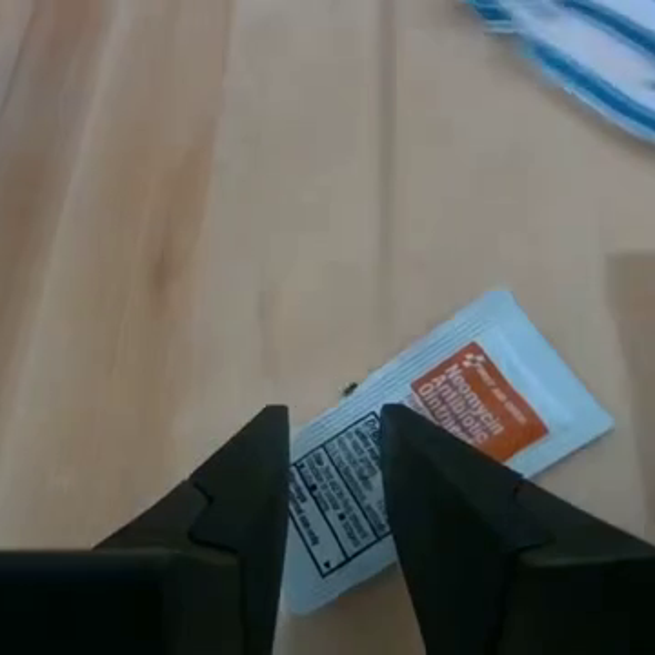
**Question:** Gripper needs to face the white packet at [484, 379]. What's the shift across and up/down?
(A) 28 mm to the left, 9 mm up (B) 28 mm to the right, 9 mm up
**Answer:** B

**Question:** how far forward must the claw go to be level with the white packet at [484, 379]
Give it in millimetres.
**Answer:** 6 mm

